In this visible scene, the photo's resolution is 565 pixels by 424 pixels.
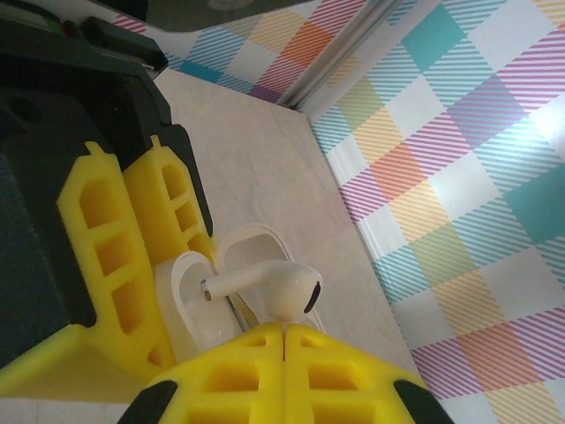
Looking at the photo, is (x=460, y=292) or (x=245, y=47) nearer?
(x=460, y=292)

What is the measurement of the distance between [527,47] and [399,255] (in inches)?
15.39

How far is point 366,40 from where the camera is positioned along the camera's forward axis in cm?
72.4

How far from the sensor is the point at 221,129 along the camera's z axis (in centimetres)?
59.6

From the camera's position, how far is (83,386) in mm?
78

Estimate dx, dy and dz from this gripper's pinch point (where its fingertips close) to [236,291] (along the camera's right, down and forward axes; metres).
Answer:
(-0.013, -0.014, 0.003)

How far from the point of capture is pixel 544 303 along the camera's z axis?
0.500 meters

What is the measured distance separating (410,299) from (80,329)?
65.5cm

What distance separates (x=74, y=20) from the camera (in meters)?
0.094

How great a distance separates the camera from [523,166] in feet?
1.719

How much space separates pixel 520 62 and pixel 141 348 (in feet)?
2.185

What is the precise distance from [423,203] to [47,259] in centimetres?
64.6

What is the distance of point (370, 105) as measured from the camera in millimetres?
714

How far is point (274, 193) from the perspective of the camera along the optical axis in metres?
0.599

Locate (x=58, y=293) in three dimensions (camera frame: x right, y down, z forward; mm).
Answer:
(-40, 15, 63)

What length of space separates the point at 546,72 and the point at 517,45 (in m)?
0.065

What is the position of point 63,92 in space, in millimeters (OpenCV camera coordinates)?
(-51, -29, 81)

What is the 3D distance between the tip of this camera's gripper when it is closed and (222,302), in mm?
21

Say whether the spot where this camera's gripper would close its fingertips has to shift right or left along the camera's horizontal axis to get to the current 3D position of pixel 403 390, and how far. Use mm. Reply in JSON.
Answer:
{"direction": "right", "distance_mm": 20}

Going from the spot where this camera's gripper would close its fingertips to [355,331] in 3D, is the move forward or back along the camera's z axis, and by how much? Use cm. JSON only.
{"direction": "forward", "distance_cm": 45.9}

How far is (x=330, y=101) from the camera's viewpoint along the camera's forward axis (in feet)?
2.583

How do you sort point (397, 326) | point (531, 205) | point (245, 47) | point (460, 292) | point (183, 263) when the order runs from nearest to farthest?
1. point (183, 263)
2. point (531, 205)
3. point (460, 292)
4. point (397, 326)
5. point (245, 47)

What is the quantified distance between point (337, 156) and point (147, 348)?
72.3 centimetres

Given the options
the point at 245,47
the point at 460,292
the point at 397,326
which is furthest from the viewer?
the point at 245,47

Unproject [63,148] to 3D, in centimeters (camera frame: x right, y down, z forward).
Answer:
(-4.3, -1.3, 6.9)

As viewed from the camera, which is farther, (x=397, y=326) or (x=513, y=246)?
(x=397, y=326)

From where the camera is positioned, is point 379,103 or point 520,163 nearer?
point 520,163
